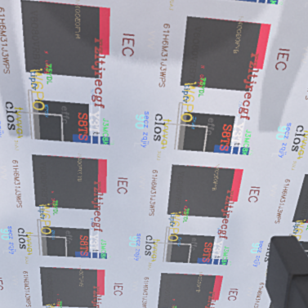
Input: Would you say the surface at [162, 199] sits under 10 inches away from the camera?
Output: Yes
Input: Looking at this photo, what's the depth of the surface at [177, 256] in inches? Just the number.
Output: 6.3
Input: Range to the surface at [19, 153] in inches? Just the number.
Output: 5.6
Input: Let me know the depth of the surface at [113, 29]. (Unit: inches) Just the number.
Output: 4.9
